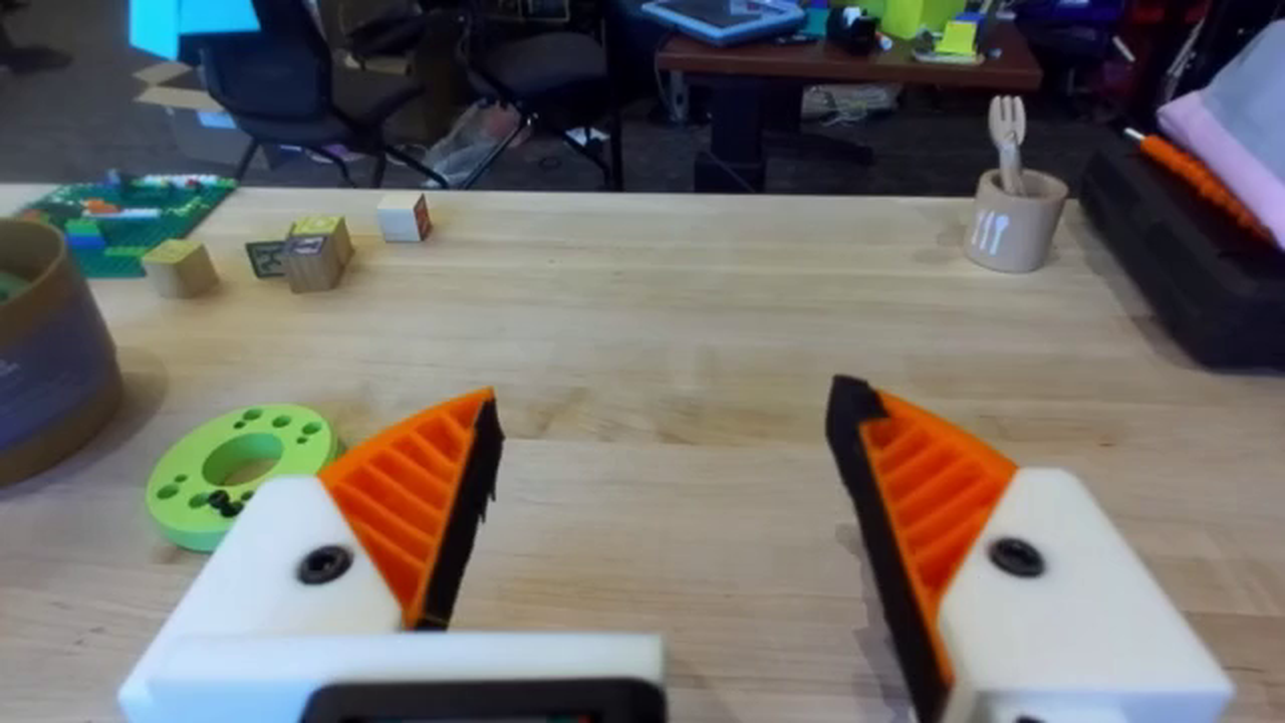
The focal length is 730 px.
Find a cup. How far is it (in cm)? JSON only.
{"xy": [1004, 219], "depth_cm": 53.9}
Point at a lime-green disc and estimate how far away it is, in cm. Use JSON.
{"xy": [237, 464], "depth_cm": 39.6}
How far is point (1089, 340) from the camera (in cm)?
49.0
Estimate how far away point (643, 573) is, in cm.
34.7
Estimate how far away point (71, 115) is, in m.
2.98
